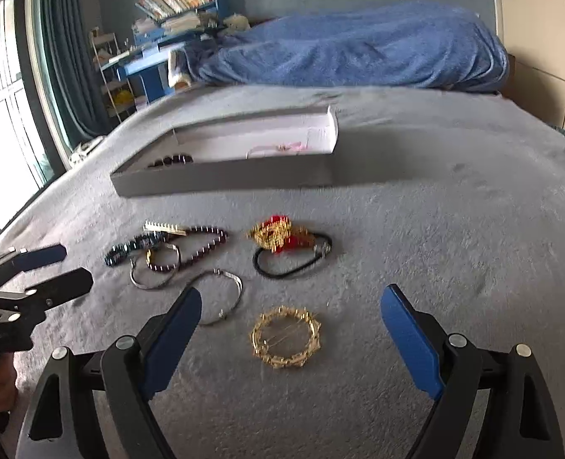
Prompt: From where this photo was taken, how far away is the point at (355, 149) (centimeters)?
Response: 31.8 cm.

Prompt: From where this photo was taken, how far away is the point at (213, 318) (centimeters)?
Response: 15.6 cm.

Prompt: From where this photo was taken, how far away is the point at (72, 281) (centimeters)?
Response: 12.5 cm.

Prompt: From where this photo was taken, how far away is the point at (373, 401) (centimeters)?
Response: 10.1 cm.

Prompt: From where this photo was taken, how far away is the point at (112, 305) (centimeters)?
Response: 16.9 cm.

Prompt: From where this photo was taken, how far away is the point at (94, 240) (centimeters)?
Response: 24.4 cm.

